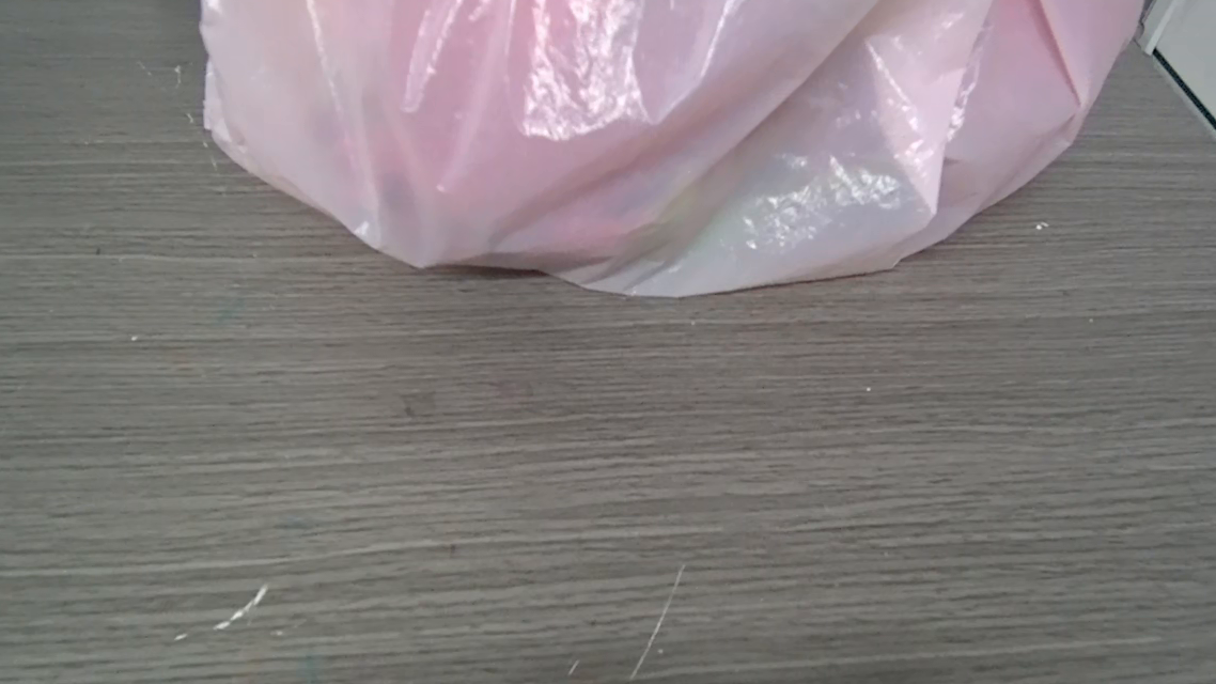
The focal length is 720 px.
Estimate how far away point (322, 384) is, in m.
0.20
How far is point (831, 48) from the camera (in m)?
0.16
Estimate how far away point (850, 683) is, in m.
0.16
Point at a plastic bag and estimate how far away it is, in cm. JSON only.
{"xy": [658, 52], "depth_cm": 14.4}
